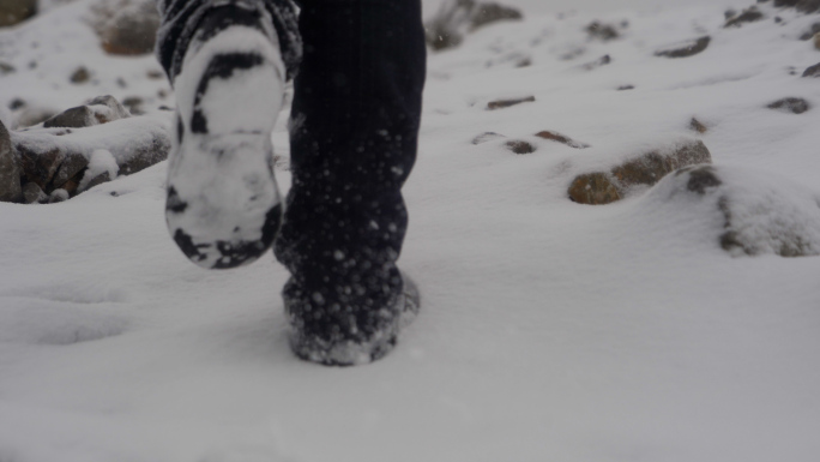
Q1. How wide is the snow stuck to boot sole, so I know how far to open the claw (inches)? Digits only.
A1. 4.1

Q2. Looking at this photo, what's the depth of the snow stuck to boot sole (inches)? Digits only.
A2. 28.6

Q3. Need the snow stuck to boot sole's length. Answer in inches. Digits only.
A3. 10.0

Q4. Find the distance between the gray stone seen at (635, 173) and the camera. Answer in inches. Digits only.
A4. 52.6

